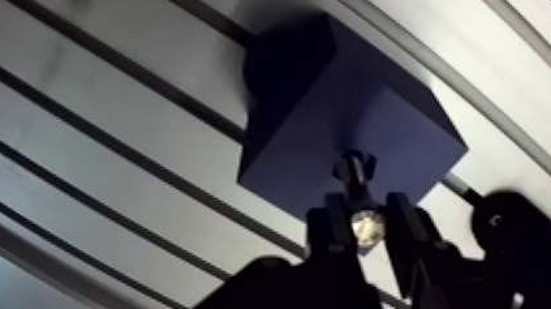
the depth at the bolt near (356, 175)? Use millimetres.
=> About 197 mm.
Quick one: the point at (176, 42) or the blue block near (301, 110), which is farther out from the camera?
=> The point at (176, 42) is the more distant one.
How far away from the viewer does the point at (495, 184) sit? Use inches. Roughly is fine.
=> Around 12 in.
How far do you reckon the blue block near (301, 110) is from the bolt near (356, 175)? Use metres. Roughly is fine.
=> I get 0.03 m.
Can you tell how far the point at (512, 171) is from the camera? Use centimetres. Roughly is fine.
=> It's about 30 cm away.
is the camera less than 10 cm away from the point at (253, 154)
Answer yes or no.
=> no
